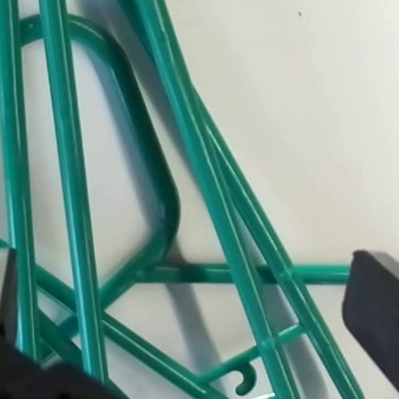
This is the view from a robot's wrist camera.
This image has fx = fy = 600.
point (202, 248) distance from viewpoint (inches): 10.3
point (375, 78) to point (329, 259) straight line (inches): 3.0
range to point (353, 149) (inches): 10.4
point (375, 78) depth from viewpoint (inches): 10.2
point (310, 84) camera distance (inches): 10.0
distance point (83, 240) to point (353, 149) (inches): 4.6
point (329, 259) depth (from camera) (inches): 10.9
